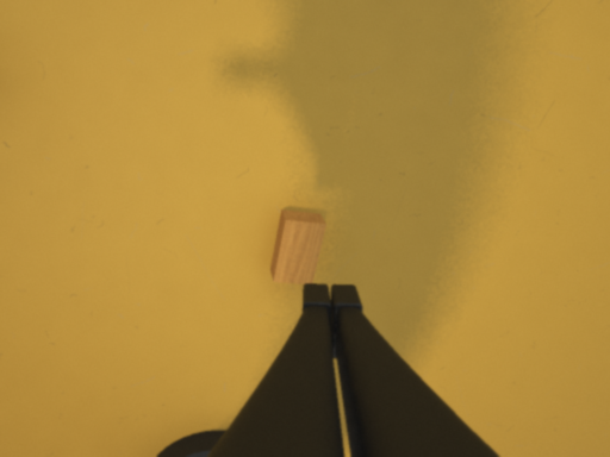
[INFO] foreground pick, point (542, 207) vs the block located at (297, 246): block located at (297, 246)
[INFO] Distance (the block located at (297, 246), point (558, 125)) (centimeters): 17.8
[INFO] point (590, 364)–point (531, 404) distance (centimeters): 5.8
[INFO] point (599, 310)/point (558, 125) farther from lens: point (599, 310)
